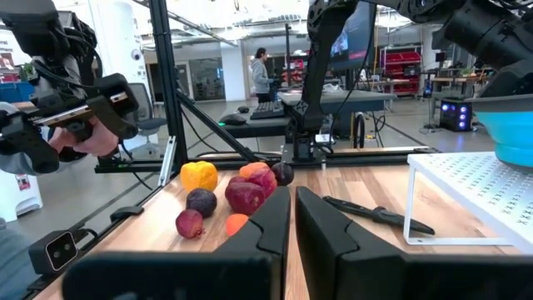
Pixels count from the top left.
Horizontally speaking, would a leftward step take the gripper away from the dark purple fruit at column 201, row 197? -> No
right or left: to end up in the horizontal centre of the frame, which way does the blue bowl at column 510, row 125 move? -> Left
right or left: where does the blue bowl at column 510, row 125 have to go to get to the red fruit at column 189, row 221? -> Left
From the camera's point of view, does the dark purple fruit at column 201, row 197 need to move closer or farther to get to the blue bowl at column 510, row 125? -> Closer
